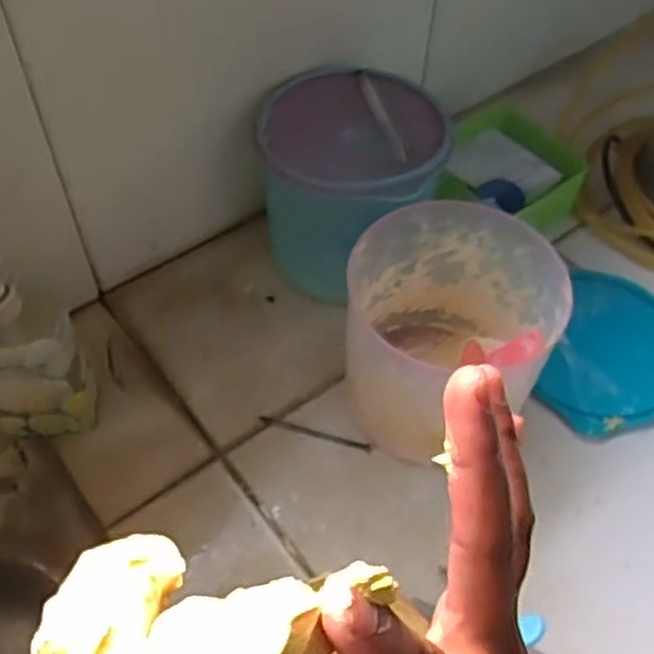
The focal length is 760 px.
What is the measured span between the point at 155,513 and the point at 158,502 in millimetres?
11

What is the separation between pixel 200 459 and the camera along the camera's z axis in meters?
0.628

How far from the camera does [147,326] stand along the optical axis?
2.321 feet

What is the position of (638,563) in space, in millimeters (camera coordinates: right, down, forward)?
(242, 184, 589)

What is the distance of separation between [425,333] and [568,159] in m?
0.247

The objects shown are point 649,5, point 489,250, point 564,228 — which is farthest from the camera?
point 649,5

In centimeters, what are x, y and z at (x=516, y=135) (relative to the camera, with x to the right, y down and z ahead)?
(20.5, -20.7, 82.3)

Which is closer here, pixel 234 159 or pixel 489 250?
pixel 489 250

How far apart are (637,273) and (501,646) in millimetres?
622

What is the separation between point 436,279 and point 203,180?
25.0 centimetres

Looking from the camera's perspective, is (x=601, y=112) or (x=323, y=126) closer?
(x=323, y=126)

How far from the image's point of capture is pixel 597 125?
0.847m

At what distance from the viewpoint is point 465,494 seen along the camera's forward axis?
0.216 m

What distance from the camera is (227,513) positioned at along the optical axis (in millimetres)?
598

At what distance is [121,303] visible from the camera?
72.1 centimetres

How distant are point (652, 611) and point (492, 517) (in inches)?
17.11

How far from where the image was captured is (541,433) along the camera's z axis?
64.8cm

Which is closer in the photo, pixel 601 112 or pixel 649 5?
pixel 601 112

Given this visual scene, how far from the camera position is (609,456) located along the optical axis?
0.643 meters

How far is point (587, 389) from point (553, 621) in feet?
0.678

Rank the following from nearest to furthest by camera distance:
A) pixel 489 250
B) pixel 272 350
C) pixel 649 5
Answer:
1. pixel 489 250
2. pixel 272 350
3. pixel 649 5

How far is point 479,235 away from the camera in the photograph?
0.624 metres

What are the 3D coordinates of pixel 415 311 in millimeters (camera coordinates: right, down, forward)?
(82, -14, 701)
